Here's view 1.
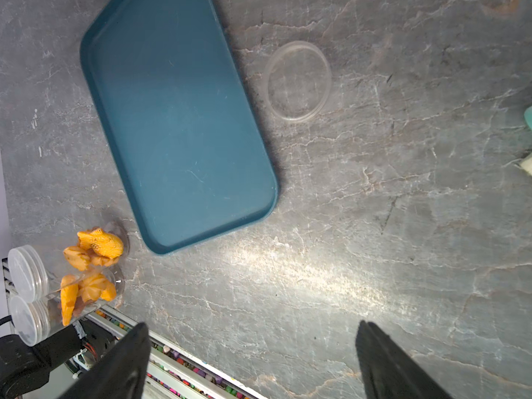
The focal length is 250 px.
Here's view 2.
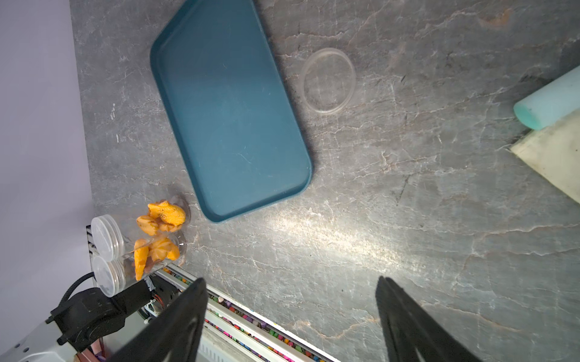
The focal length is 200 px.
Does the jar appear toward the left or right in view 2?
left
